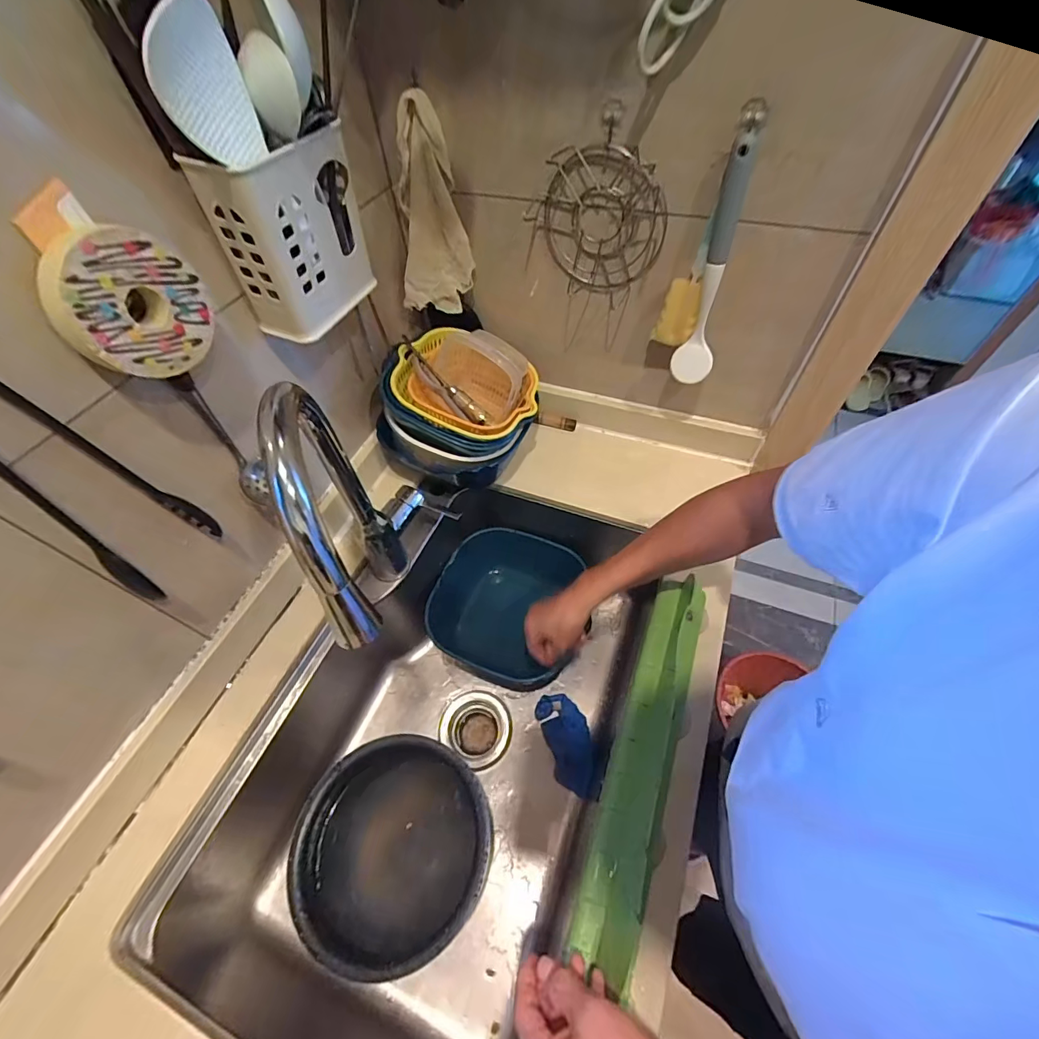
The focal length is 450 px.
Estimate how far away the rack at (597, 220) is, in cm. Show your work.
Edges: (598, 143), (598, 294)
Physical size ≈ 18.9 cm
Apparent size = 294 − 143 = 151 px
Depth = focal length × physical size / apparent size = 450 × 18.9 / 151 = 56.3 cm
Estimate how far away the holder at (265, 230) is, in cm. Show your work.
Edges: (269, 153), (314, 342)
Physical size ≈ 19.5 cm
Apparent size = √((314 − 269)² + (342 − 153)²) = 194 px
Depth = focal length × physical size / apparent size = 450 × 19.5 / 194 = 45.2 cm
